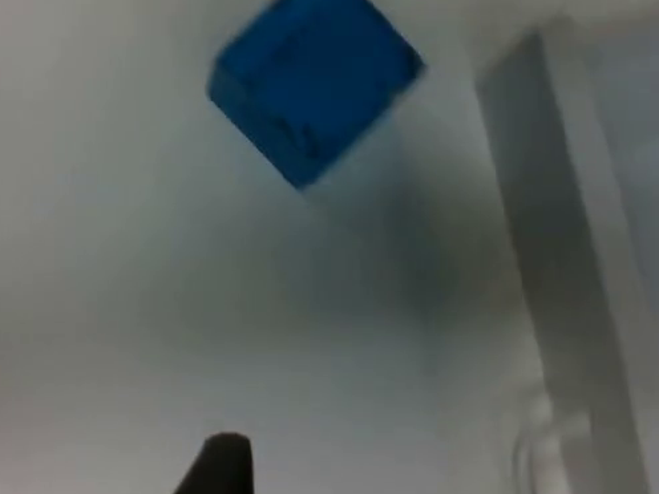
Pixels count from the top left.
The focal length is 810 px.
Operator: Would the blue block go between two walls 5 cm apart?
a: No b: Yes
Robot: a
